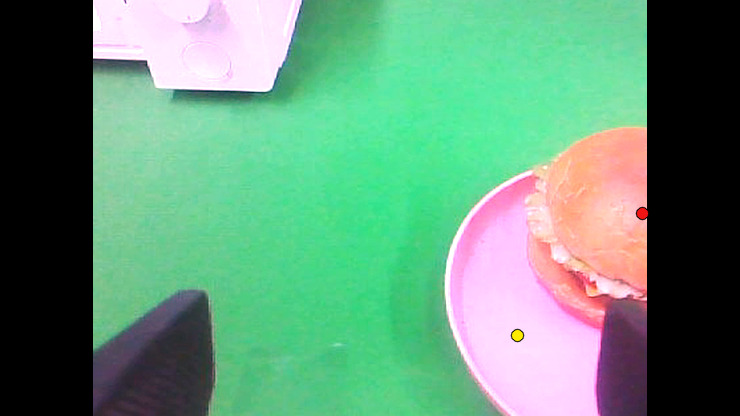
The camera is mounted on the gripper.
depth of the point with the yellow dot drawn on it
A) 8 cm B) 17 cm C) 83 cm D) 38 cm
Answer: D
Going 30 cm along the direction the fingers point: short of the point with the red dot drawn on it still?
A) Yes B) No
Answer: B
